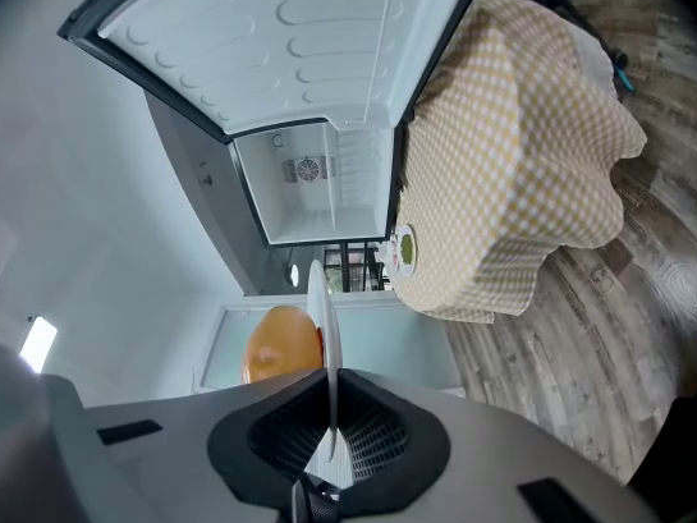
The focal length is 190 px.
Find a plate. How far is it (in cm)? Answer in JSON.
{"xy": [404, 230], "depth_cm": 56.1}
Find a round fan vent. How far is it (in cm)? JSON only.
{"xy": [308, 169], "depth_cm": 68.2}
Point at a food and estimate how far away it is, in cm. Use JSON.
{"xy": [285, 343], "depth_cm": 12.3}
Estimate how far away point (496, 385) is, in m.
0.968
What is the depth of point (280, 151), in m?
0.628
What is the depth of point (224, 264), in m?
1.875
